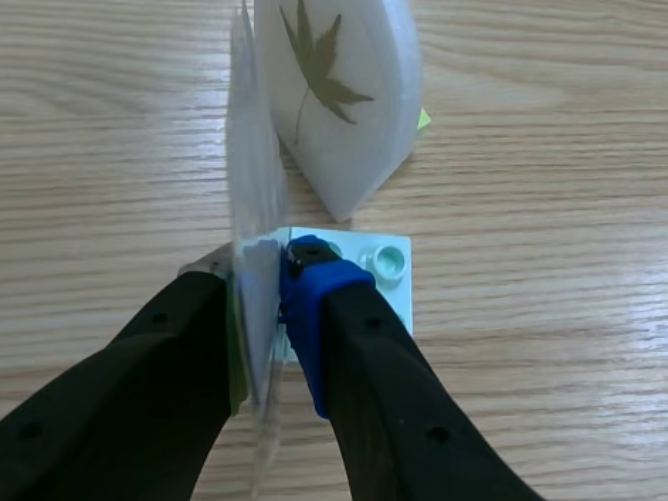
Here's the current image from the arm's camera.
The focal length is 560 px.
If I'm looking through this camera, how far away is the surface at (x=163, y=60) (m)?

It's roughly 0.185 m from the lens.

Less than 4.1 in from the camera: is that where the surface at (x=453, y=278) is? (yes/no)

No.

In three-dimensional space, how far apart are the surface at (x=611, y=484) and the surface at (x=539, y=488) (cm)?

Approximately 2.7 cm.

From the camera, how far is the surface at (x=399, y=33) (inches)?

I'd estimate 4.1 in.

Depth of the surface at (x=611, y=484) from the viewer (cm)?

Somewhere near 18.3 cm.

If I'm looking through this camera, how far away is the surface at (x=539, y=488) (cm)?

Maybe 17.8 cm.

